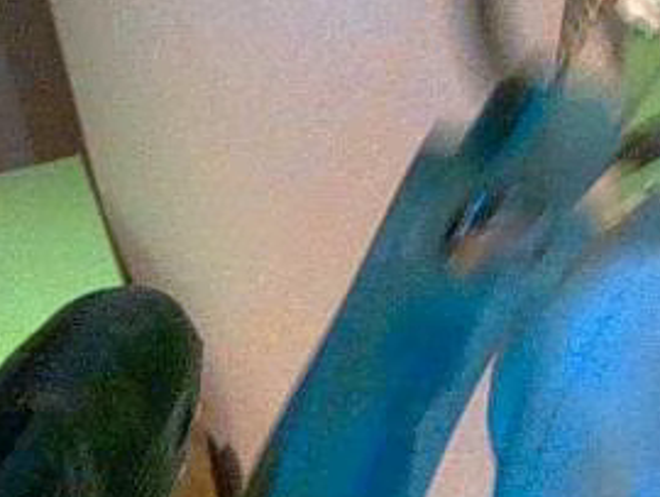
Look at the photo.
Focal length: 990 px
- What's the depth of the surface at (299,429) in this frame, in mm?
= 80
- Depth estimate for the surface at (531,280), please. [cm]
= 8.5
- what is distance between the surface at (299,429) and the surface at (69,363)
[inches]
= 0.8
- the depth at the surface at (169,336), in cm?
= 9.6
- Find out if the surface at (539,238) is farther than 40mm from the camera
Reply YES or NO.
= YES
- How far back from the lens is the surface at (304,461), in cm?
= 7.8
